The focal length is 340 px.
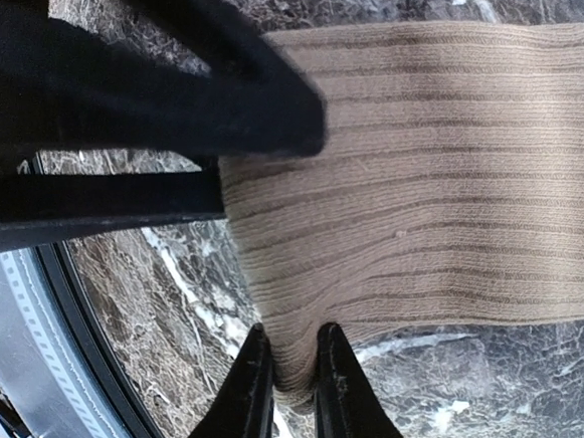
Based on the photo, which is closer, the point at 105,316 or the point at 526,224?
the point at 526,224

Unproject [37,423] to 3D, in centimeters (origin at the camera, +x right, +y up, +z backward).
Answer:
(-37.0, -29.7, -34.4)

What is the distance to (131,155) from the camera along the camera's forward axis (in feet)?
0.40

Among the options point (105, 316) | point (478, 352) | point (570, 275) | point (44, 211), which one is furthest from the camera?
point (105, 316)

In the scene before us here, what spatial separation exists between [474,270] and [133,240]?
12.8 centimetres

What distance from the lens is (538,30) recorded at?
62 mm

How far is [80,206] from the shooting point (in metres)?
0.05

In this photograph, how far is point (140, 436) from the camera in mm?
199

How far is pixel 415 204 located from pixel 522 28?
55 mm

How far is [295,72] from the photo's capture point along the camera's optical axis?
62 mm

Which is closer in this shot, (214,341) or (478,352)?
(478,352)

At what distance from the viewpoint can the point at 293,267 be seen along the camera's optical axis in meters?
0.08

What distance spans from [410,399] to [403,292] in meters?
0.05

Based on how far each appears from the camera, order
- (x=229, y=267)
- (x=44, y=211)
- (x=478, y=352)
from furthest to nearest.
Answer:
1. (x=229, y=267)
2. (x=478, y=352)
3. (x=44, y=211)

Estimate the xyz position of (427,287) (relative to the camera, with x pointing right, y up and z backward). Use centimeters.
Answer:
(3.7, -1.8, -8.7)

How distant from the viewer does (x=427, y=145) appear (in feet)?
0.26

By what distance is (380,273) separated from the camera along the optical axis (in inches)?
3.39

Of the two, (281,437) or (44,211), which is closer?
(44,211)

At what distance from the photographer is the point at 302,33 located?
3.32 inches

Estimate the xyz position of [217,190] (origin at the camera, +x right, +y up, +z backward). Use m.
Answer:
(-0.016, 0.006, -0.074)

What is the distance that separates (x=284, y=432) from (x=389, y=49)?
6.00 inches

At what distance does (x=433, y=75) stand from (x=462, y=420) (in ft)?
0.38
